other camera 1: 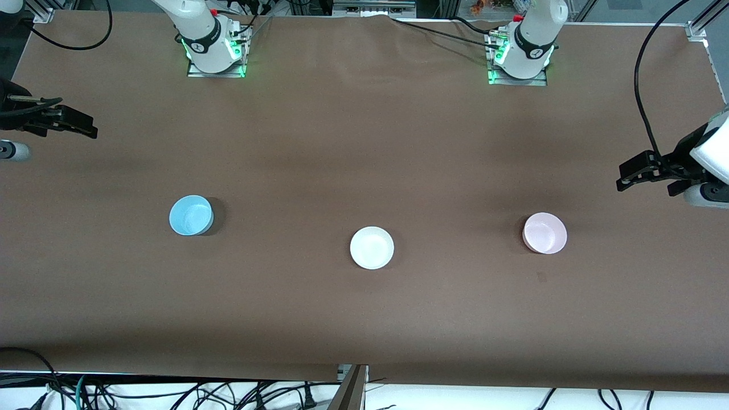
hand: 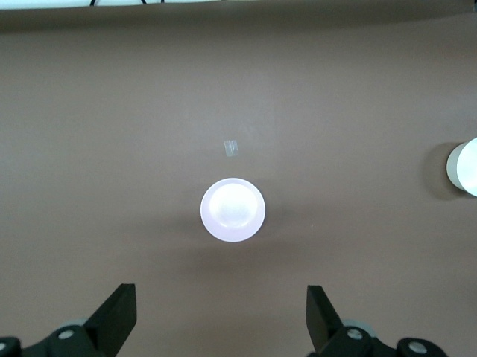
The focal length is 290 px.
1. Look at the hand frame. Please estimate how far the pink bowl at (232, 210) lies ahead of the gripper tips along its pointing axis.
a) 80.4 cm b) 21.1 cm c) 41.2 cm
c
